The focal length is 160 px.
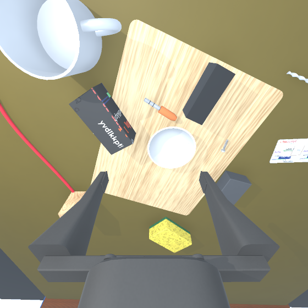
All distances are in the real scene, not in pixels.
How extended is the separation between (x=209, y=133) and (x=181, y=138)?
0.052m

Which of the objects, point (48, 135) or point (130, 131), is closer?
point (130, 131)

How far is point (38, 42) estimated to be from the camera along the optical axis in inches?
8.60

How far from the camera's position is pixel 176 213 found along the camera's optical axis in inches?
16.47

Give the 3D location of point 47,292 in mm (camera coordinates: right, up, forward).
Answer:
(-490, -633, 729)

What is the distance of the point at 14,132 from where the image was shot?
30.2 cm

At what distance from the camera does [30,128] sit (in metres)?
0.297

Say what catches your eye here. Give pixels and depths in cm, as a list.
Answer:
- bolt (223,148): 30.6 cm
- bowl (171,147): 30.9 cm
- plug (162,110): 26.2 cm
- mug (52,36): 21.9 cm
- box (104,119): 24.0 cm
- block (207,92): 22.1 cm

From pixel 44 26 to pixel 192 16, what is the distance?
19.7 centimetres

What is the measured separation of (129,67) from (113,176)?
0.725 ft

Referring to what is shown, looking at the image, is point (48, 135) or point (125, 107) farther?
point (48, 135)

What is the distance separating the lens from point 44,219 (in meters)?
0.443

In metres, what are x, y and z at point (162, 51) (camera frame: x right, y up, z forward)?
(0.012, 0.147, 0.229)

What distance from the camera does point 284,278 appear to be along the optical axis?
0.610 metres

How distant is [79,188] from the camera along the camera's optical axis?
378 mm

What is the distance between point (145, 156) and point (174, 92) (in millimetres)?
133

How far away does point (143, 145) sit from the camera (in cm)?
31.2
